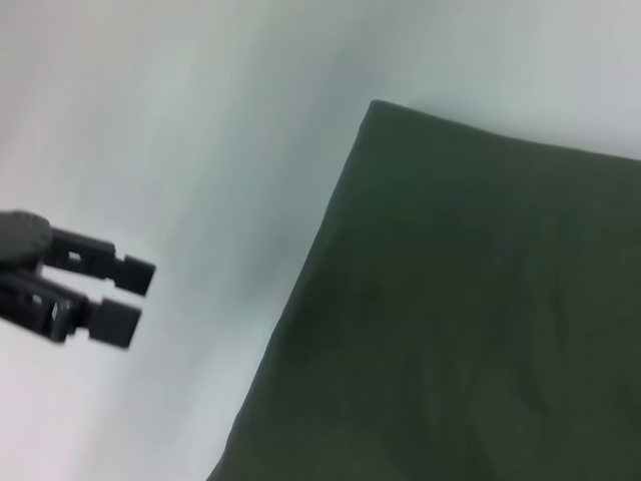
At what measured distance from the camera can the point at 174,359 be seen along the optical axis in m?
0.379

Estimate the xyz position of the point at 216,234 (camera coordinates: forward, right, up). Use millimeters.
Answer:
(388, -70, 5)

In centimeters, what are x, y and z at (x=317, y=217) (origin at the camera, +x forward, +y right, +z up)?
(36.5, -0.5, 1.5)

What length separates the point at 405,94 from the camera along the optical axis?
14.33 inches

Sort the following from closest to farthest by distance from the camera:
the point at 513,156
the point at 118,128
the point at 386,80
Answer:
the point at 513,156 < the point at 386,80 < the point at 118,128

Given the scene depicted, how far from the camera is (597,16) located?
33.0cm

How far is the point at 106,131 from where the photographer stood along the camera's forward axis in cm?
46.2

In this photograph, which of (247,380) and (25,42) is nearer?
(247,380)

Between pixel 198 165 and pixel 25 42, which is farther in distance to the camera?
pixel 25 42

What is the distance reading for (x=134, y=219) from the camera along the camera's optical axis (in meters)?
0.422

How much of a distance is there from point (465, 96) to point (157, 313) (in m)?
0.232

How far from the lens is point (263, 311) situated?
1.188 ft

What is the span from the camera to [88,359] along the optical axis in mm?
406

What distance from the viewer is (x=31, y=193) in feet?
1.572

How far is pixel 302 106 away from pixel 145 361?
0.191 metres

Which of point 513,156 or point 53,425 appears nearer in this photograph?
point 513,156

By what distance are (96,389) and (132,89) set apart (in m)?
0.221

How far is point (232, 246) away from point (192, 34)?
0.570 feet

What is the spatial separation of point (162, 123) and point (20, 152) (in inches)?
5.82

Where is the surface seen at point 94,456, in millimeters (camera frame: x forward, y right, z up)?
(382, -145, -133)

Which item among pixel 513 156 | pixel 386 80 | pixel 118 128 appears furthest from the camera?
pixel 118 128

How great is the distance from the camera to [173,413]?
0.369m

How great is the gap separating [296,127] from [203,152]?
2.70 inches
